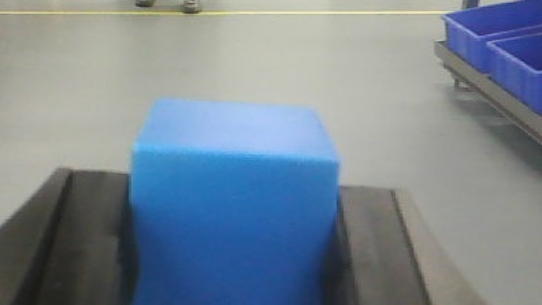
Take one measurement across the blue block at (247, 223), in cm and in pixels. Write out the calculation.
Real size ≈ 3.1 cm
Endpoints: (134, 217), (333, 228)
Apparent size = sqrt((333 - 134)^2 + (228 - 217)^2) = 199 px
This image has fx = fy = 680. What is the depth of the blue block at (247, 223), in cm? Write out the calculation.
Depth = focal length * real size / apparent size = 680 * 3.1 / 199 = 10.6 cm
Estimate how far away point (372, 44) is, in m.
3.45
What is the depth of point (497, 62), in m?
2.36
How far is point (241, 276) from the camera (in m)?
0.11
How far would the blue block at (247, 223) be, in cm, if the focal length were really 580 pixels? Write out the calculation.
Depth = focal length * real size / apparent size = 580 * 3.1 / 199 = 9.0 cm
